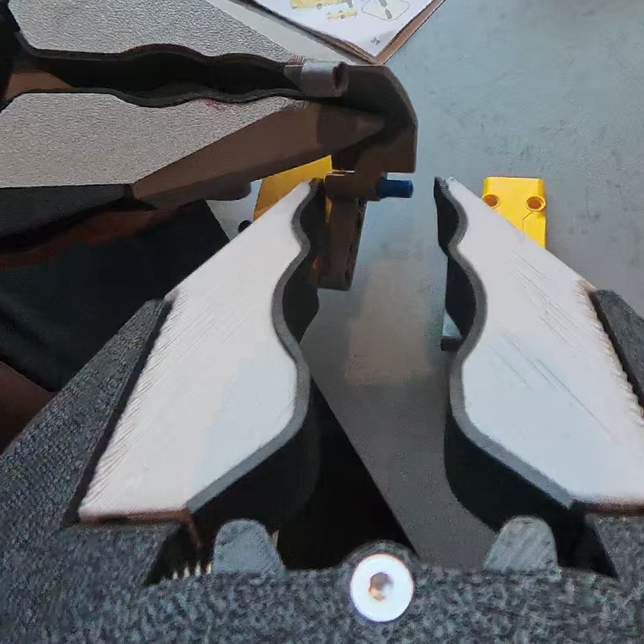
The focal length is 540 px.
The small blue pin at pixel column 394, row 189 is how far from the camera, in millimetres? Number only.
142
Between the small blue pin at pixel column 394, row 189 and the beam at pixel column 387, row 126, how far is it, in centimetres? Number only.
1.7
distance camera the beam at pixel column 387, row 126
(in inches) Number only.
5.2
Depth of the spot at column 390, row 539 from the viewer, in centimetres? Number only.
18.9
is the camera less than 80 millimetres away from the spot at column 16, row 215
no
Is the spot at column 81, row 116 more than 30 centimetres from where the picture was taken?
no
